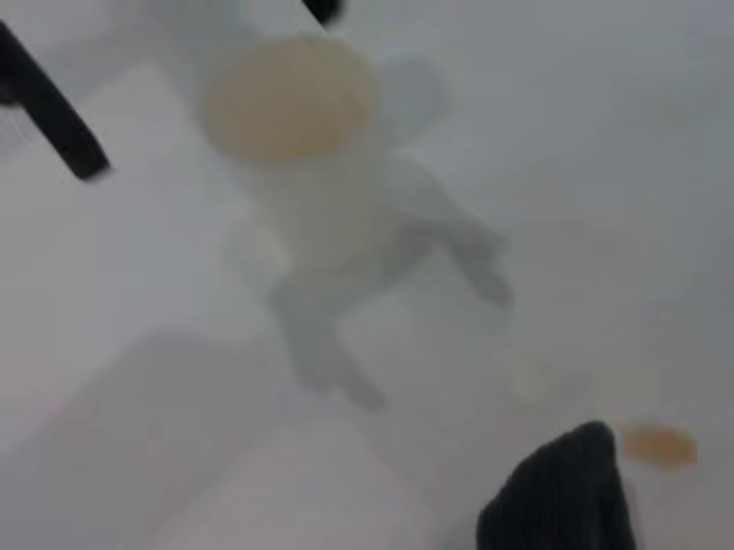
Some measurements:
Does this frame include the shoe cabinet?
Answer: no
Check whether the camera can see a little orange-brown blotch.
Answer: yes
